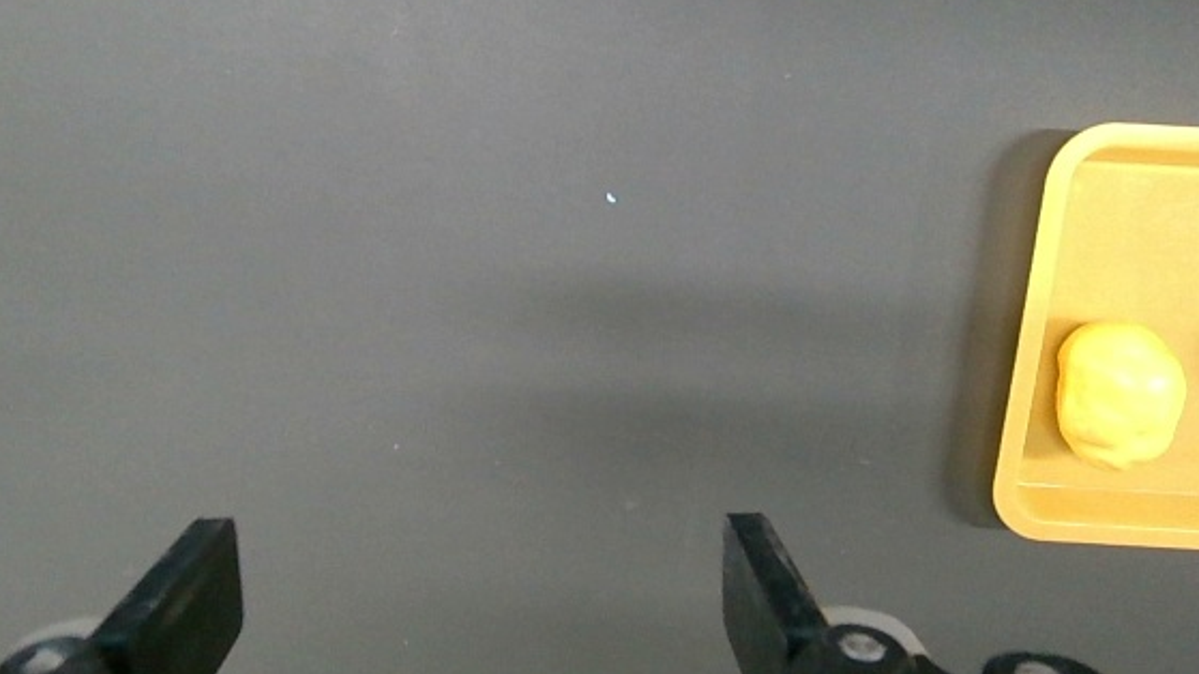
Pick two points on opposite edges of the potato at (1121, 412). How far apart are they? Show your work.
Real size ≈ 8.6 cm
Endpoints: (1121, 323), (1121, 469)
Size in the image = 469 - 323 = 146 px
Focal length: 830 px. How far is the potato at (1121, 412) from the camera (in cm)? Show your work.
Depth = focal length · real size / size in the image = 830 · 8.6 / 146 = 48.9 cm
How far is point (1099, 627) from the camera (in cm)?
56.5
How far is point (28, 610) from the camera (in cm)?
57.3
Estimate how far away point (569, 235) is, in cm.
52.0
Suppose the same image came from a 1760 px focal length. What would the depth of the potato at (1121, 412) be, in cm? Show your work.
Depth = focal length · real size / size in the image = 1760 · 8.6 / 146 = 103.7 cm
